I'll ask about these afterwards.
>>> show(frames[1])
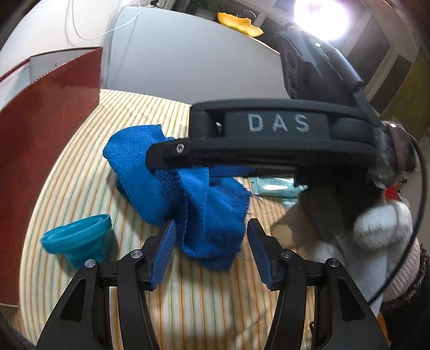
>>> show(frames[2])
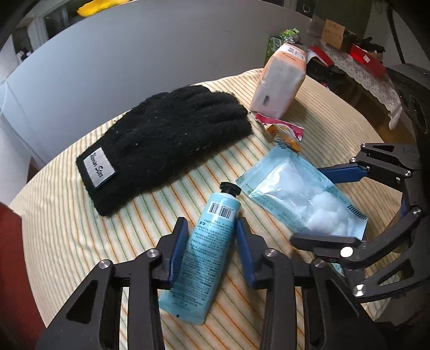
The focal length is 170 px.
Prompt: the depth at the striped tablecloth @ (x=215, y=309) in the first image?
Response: Looks like 0.113 m.

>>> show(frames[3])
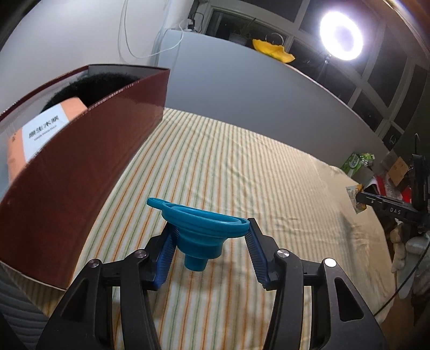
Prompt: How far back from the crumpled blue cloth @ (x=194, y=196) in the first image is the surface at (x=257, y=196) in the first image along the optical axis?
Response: Approximately 0.086 m.

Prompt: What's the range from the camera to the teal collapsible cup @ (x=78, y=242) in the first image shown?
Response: That's 0.069 m.

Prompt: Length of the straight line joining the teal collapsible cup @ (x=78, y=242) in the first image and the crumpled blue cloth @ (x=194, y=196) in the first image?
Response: About 0.091 m, straight-line.

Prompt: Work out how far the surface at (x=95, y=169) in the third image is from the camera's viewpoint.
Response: The surface at (x=95, y=169) in the third image sits about 0.120 m away.

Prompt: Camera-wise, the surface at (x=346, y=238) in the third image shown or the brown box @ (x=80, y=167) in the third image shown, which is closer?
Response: Closer: the brown box @ (x=80, y=167) in the third image shown

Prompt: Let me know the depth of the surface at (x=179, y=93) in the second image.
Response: 0.192 m or so.

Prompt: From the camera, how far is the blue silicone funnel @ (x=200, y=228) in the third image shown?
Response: Around 0.085 m.

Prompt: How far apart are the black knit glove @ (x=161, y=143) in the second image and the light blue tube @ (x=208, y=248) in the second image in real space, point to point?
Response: Around 0.116 m.

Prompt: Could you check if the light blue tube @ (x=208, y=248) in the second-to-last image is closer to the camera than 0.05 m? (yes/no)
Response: no

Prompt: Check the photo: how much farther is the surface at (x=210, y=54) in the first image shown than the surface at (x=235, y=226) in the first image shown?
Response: Roughly 0.329 m.

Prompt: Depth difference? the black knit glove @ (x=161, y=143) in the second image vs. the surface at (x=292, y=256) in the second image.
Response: Around 0.038 m deeper.

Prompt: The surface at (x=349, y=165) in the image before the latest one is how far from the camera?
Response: 0.120 m or so.

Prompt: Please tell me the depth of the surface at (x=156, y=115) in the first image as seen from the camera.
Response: Its depth is about 0.239 m.

